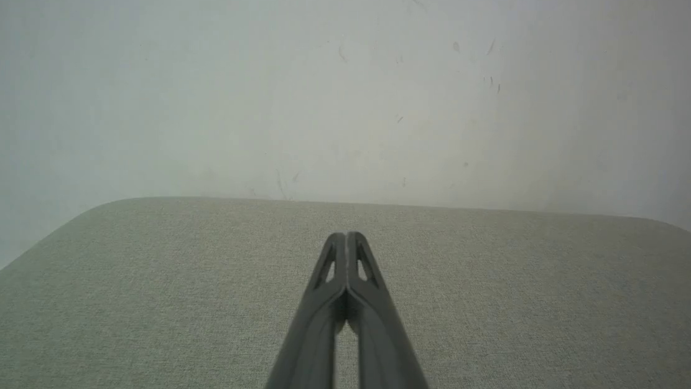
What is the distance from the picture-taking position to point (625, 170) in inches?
25.87

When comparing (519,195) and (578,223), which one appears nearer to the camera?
(578,223)

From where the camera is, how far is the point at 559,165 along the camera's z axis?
65.1cm

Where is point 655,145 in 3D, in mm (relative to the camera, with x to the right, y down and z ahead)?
(683, -109, 633)

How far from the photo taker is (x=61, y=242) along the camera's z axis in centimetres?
39.6

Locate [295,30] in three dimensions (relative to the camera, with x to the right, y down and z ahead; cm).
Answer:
(-8.7, -28.1, 55.0)

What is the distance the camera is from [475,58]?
1.859 ft

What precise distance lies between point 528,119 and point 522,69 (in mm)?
100

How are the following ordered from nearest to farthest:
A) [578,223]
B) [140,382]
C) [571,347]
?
[140,382]
[571,347]
[578,223]

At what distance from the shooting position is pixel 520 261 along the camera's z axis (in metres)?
0.368

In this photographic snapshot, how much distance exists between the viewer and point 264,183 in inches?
26.64

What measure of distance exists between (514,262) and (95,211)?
622 millimetres

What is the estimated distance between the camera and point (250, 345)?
0.248m

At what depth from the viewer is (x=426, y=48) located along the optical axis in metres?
0.560

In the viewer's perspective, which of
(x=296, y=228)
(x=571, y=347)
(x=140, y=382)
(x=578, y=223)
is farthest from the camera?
(x=578, y=223)

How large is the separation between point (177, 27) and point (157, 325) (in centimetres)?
50.9

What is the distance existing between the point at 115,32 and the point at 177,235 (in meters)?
0.413

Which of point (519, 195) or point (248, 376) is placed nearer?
point (248, 376)

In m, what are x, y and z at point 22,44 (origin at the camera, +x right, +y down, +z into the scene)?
(-0.587, -0.274, 0.560)

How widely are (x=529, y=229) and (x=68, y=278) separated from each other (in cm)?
59.5

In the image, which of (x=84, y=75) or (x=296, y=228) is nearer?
(x=296, y=228)

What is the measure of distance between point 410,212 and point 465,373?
0.282 m

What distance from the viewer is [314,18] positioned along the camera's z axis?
0.542 m
